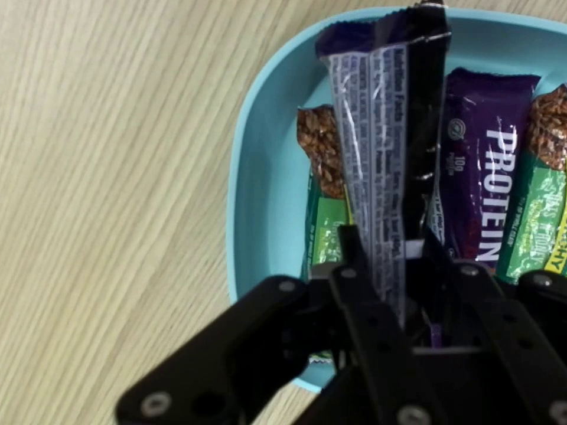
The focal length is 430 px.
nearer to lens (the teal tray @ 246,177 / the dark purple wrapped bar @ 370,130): the dark purple wrapped bar
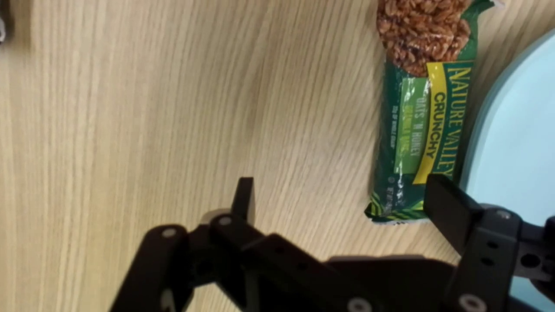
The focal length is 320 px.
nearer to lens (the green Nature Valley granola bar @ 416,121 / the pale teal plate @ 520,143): the green Nature Valley granola bar
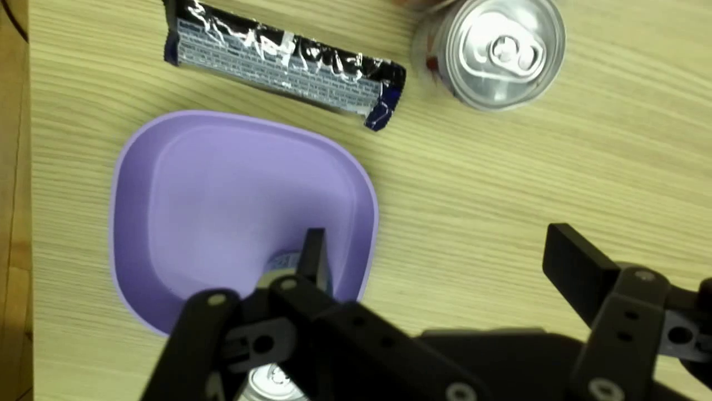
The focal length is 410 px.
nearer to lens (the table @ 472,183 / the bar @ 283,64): the bar
